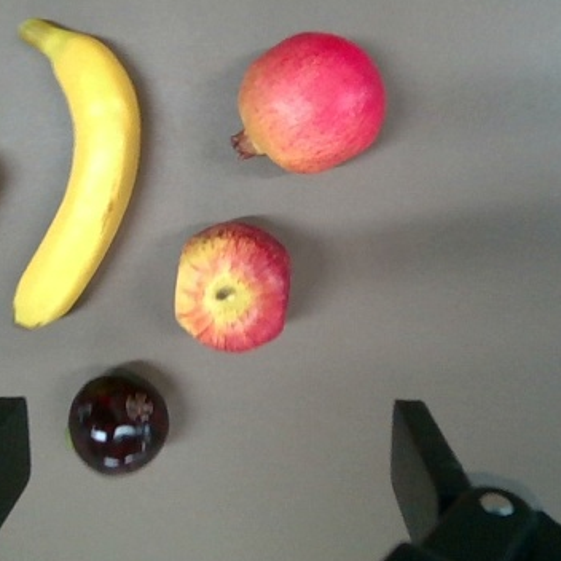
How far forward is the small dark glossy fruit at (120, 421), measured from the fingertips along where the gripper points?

7.5 inches more.

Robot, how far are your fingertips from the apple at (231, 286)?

About 6.6 inches.

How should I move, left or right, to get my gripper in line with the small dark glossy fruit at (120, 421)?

From what I can see, left.

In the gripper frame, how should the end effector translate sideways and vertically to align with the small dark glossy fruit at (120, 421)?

Shift 2.6 inches left and 3.3 inches down.

